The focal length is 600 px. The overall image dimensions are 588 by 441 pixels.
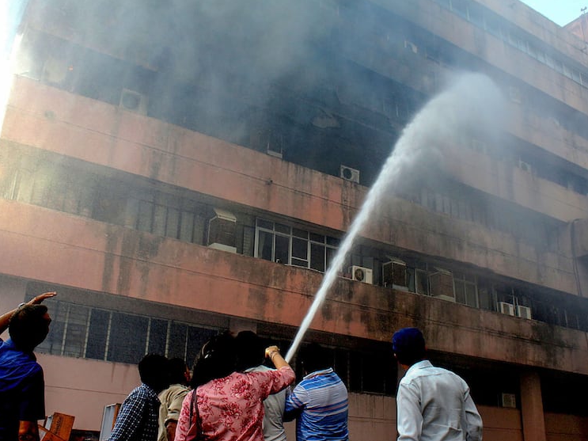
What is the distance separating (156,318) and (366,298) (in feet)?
15.8

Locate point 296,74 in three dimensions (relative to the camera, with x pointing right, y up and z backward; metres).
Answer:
(0.06, 3.67, -15.11)

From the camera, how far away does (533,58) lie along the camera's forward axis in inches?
875

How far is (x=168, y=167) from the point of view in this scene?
1209 centimetres

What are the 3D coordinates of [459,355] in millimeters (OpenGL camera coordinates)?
(4230, -3461, -15330)

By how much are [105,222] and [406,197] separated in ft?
27.7

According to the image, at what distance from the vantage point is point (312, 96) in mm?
15259

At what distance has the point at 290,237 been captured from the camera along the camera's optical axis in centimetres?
1382

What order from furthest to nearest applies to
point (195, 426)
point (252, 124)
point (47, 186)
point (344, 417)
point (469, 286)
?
1. point (469, 286)
2. point (252, 124)
3. point (47, 186)
4. point (344, 417)
5. point (195, 426)

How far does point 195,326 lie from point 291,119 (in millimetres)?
5851

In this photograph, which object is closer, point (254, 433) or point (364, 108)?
point (254, 433)

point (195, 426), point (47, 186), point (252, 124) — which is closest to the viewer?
point (195, 426)

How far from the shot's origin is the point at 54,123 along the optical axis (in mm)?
11036

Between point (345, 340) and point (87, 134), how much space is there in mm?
7194

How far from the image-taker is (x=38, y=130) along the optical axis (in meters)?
10.8

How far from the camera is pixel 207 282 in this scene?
11.7 metres

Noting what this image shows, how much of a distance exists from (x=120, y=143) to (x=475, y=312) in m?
9.79

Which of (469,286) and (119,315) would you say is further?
(469,286)

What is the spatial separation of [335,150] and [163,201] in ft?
17.5

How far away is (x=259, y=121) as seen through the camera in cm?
1461

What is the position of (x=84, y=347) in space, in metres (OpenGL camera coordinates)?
(-3.70, -2.23, -10.59)

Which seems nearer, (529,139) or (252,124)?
(252,124)

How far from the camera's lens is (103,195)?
11.7 m
